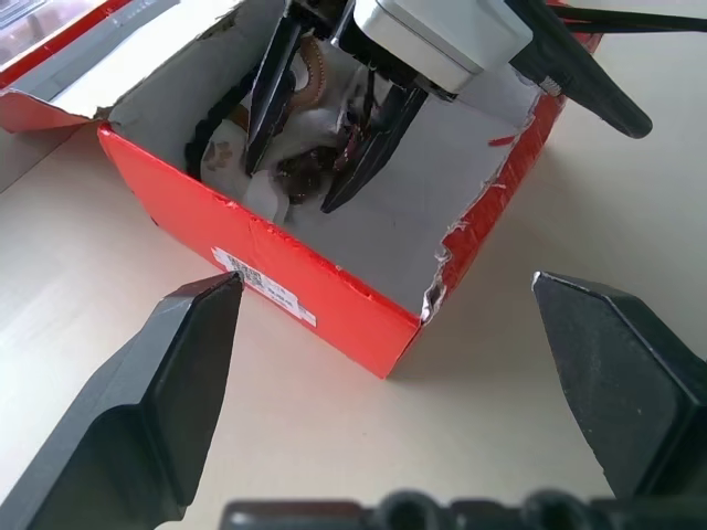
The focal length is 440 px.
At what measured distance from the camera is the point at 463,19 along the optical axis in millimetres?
114

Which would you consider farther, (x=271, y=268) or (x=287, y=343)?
(x=287, y=343)

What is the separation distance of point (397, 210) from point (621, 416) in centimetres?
18.2

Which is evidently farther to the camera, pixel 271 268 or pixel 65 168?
pixel 65 168

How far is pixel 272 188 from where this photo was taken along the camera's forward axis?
21.9 cm

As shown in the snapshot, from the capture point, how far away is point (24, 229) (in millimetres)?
228

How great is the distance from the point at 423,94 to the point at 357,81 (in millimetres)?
42

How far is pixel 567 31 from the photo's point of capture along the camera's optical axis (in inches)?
4.85

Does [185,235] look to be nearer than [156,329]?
No

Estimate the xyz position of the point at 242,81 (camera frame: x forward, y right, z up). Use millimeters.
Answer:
(212, -54, 91)

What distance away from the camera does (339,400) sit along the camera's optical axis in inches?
7.88

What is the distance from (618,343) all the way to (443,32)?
0.295 ft

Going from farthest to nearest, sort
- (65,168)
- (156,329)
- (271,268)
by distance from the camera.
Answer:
(65,168) > (271,268) > (156,329)

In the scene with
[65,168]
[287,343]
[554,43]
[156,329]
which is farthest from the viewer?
[65,168]

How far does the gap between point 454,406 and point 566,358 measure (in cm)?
12.2

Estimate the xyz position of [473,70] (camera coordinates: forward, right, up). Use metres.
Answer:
(0.125, 0.035, 0.056)

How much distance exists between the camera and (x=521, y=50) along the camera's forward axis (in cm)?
12.5

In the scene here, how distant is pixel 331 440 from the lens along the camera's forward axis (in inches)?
7.59

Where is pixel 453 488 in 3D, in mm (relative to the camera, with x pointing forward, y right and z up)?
(187, 43, -97)

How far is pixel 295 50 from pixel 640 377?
17.1 cm

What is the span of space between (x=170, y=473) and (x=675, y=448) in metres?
0.076

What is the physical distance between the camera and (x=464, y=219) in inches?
5.97

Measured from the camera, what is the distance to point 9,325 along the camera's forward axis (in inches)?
8.13
